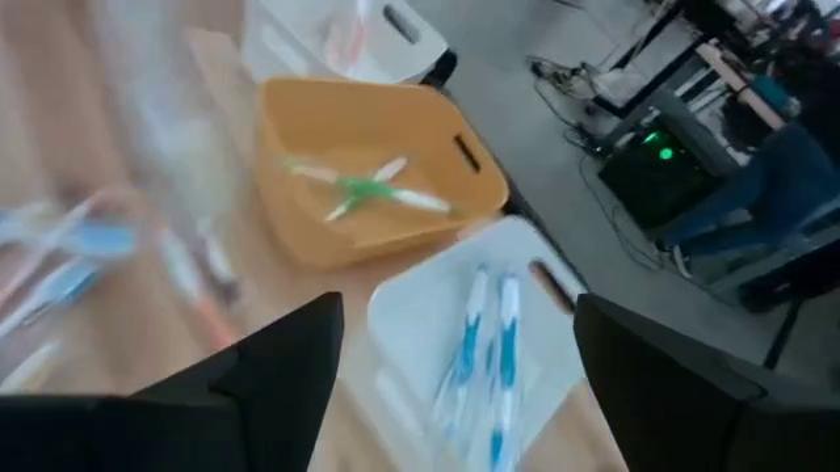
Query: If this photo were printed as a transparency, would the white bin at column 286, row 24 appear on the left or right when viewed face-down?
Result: right
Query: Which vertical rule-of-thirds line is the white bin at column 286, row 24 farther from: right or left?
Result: right
